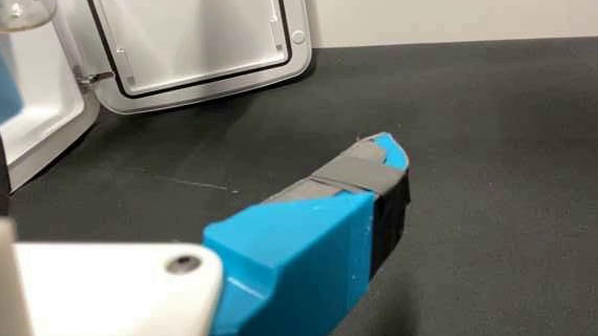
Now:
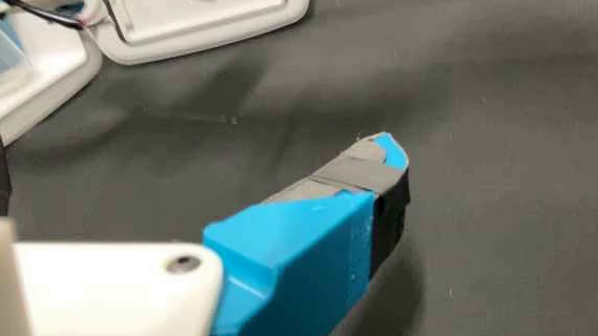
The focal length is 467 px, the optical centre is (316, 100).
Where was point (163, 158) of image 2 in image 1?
[159, 229]
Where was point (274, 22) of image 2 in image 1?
[276, 76]
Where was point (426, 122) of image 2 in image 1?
[431, 205]
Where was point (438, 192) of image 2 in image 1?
[446, 294]
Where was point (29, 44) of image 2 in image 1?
[27, 92]
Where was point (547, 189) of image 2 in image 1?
[557, 299]
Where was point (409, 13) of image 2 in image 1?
[412, 73]
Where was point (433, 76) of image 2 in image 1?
[437, 150]
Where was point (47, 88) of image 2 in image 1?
[43, 141]
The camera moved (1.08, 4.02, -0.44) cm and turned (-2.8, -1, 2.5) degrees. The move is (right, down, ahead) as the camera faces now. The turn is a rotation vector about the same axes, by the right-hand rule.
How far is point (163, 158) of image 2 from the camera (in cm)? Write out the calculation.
In image 1: (159, 229)
Lens distortion: small
With the camera's turn undone = (159, 229) rotated by (2.8, 1, -2.5) degrees = (175, 211)
Disparity in y = 211 - 158 = 53 px
Pixels from centre = 211 - 100 = 111 px
Depth = (focal length * move down - pixels from centre * move ahead) / disparity = (467 * 4.02 - 111 * (-0.44)) / 53 = (1877.34 - (-48.84)) / 53 = 1926.18 / 53 = 36.3 cm
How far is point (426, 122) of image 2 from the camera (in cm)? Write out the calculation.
In image 1: (431, 205)
Lens distortion: small
With the camera's turn undone = (431, 205) rotated by (2.8, 1, -2.5) degrees = (443, 176)
Disparity in y = 176 - 122 = 54 px
Pixels from centre = 176 - 100 = 76 px
Depth = (focal length * move down - pixels from centre * move ahead) / disparity = (467 * 4.02 - 76 * (-0.44)) / 54 = (1877.34 - (-33.44)) / 54 = 1910.78 / 54 = 35.4 cm
